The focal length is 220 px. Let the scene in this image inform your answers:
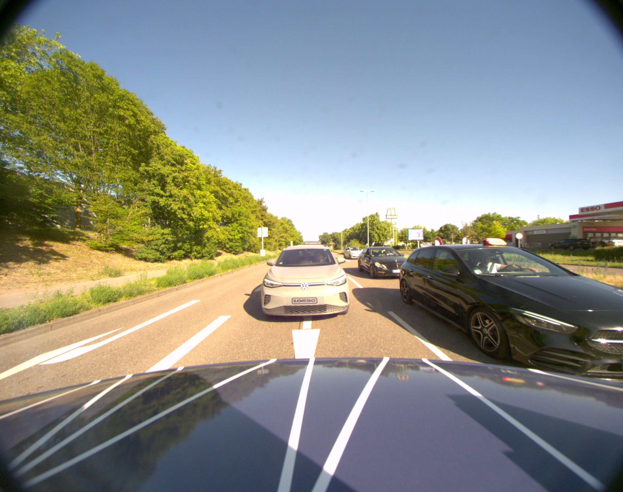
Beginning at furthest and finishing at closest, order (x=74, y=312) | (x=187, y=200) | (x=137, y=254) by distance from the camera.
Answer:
(x=187, y=200)
(x=137, y=254)
(x=74, y=312)

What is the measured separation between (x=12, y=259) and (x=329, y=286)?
1358 centimetres

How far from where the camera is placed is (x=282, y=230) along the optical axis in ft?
214

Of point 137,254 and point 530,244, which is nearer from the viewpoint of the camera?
point 137,254

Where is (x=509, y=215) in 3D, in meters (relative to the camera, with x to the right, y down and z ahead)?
(56.51, -9.54, 62.71)

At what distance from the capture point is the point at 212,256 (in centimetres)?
2132

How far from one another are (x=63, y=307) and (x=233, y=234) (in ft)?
75.4

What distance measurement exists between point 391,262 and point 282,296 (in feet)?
22.9

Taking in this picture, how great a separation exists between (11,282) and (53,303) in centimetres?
395

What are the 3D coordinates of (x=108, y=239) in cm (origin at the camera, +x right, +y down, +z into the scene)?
(-1224, -56, 1307)

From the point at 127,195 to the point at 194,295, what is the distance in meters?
13.9

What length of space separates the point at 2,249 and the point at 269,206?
39.0 m

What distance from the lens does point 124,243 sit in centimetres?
1310

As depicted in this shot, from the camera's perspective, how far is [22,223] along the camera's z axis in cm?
1122

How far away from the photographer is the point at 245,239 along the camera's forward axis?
33.2 metres

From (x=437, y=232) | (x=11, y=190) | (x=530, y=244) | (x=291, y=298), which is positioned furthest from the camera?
(x=437, y=232)

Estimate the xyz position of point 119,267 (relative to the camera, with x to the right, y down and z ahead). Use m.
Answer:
(-10.69, 1.04, 12.09)

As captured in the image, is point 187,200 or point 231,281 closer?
point 231,281

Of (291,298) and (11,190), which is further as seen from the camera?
(11,190)

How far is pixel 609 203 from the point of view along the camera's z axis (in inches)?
1007

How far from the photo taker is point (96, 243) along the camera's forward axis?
13355mm

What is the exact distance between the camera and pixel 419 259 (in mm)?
5175

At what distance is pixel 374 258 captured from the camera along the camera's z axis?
10967 millimetres
